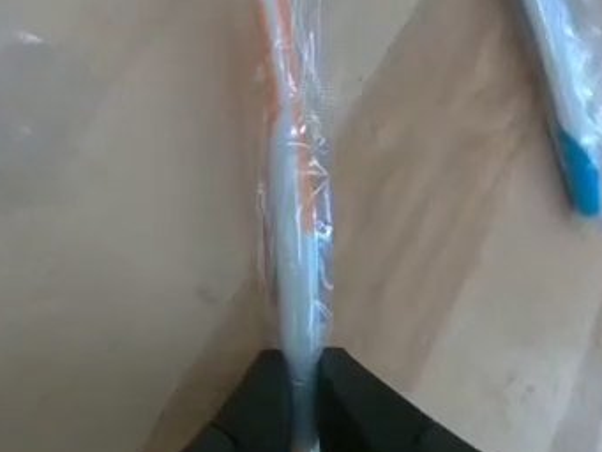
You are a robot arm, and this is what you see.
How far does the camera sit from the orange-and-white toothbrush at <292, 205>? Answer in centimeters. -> 11.3 centimeters
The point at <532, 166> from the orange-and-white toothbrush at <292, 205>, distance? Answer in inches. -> 3.0 inches
